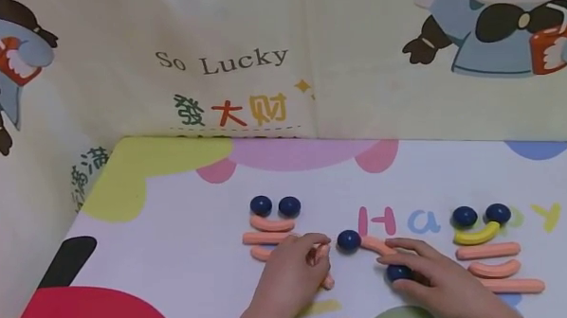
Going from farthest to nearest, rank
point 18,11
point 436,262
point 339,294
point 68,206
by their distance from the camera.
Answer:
point 68,206, point 18,11, point 339,294, point 436,262

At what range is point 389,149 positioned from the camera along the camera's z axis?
29.62 inches

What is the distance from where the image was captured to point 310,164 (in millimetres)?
752

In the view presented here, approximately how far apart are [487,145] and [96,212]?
670 millimetres

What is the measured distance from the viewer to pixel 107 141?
0.916m

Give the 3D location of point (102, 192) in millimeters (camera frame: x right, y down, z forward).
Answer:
(-307, 63, 777)

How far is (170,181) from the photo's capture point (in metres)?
0.767

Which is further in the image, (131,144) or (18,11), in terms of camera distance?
(131,144)

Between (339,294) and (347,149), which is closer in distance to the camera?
(339,294)

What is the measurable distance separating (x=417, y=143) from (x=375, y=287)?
0.303 metres

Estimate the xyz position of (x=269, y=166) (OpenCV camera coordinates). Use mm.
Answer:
(-24, 15, 763)

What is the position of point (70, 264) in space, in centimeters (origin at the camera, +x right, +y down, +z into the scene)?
(-31.7, 17.7, 68.9)

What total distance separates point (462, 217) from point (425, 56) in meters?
0.269

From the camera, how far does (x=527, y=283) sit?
0.547m

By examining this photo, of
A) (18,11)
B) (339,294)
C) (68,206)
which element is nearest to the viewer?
(339,294)

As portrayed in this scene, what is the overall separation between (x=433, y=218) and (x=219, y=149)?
1.300 feet

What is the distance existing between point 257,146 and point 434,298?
0.421 metres

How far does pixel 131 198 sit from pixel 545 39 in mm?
688

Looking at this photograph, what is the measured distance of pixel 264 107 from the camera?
74.5cm

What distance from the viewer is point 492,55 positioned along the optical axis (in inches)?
23.99

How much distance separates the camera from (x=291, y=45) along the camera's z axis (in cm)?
65.5

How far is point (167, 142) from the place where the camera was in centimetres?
84.0
